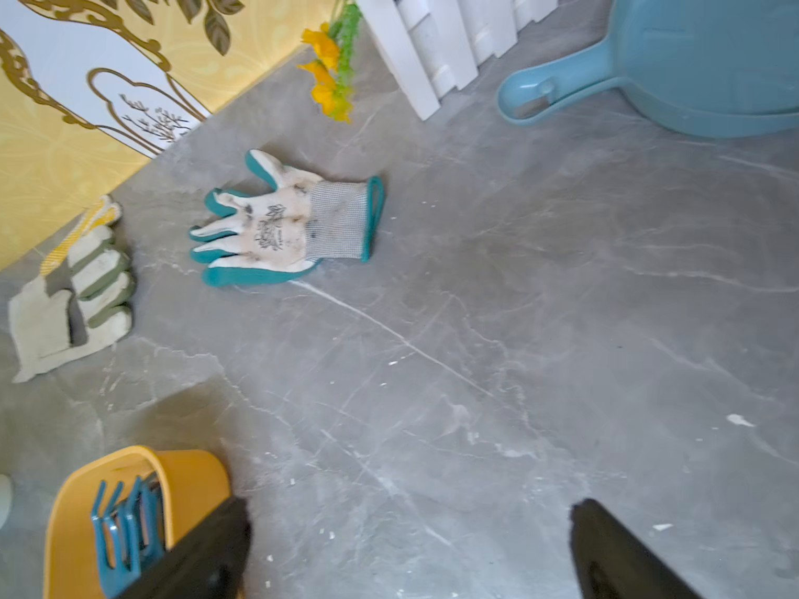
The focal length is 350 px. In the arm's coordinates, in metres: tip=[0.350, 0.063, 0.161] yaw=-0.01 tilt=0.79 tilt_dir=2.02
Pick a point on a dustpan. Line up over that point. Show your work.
Dustpan: pixel (732, 68)
Going straight down, the gripper lands at: (501, 451)
Error right in the image ≈ 0.146 m
Error up in the image ≈ 0.206 m
Image right, in the arm's axes = (cos(yaw), sin(yaw)) = (cos(-0.01), sin(-0.01)) = (1.000, -0.010)
Image up, in the arm's axes = (-sin(yaw), cos(yaw)) = (0.010, 1.000)
Move = error right × image right + error up × image up = 0.146 × (1.000, -0.010) + 0.206 × (0.010, 1.000) = (0.148, 0.205) m
Target = tip + move = (0.350, 0.063) + (0.148, 0.205) = (0.498, 0.268) m
Length of the move = √(0.148² + 0.205²) = 0.253 m
Lined up before the move (within 0.02 m)? 0.253 ≥ 0.02, so no
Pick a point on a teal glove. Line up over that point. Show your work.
Teal glove: pixel (275, 232)
Going straight down, the gripper lands at: (501, 451)
Error right in the image ≈ -0.195 m
Error up in the image ≈ 0.174 m
Image right, in the arm's axes = (cos(yaw), sin(yaw)) = (cos(-0.01), sin(-0.01)) = (1.000, -0.010)
Image up, in the arm's axes = (-sin(yaw), cos(yaw)) = (0.010, 1.000)
Move = error right × image right + error up × image up = -0.195 × (1.000, -0.010) + 0.174 × (0.010, 1.000) = (-0.193, 0.176) m
Target = tip + move = (0.350, 0.063) + (-0.193, 0.176) = (0.157, 0.239) m
Length of the move = √((-0.193)² + 0.176²) = 0.261 m
Lined up before the move (within 0.02 m)? 0.261 ≥ 0.02, so no
